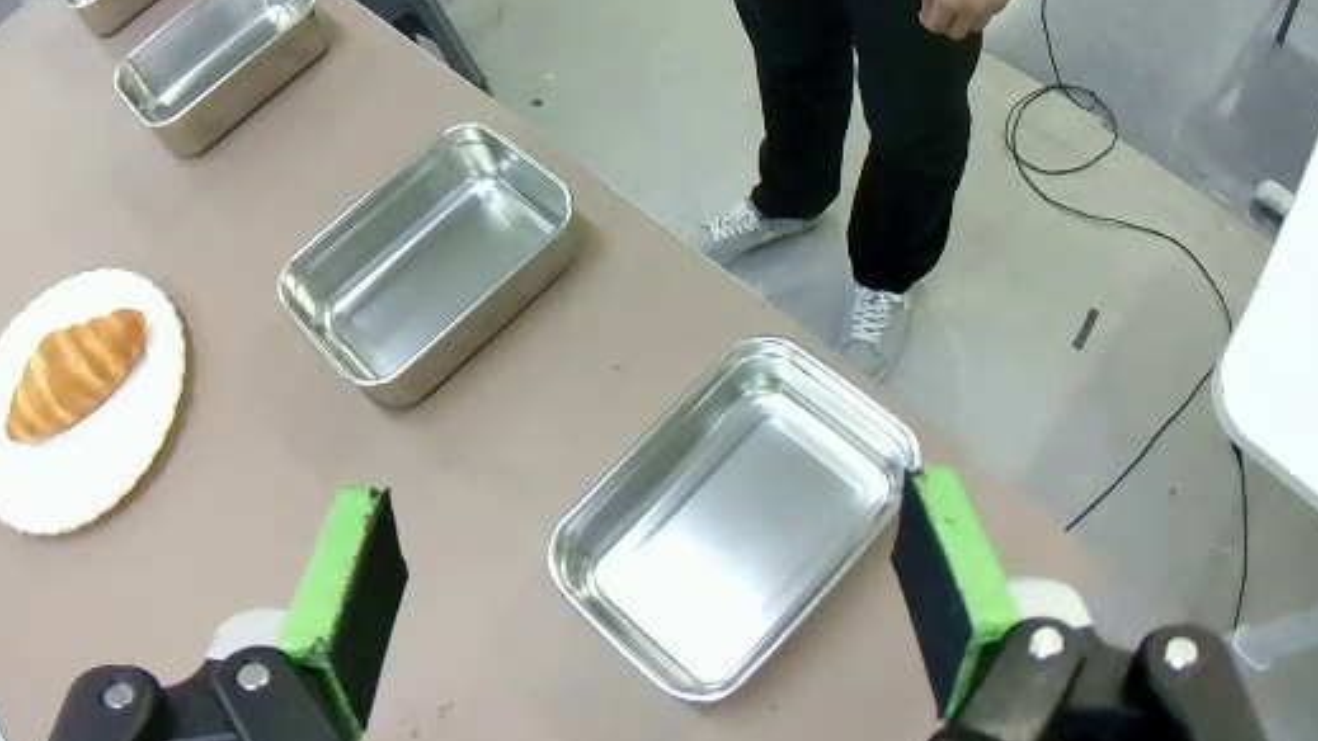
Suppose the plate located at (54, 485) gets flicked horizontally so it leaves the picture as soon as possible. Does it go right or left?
Left.
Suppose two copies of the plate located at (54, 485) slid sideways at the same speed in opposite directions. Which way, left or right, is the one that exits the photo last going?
Right.
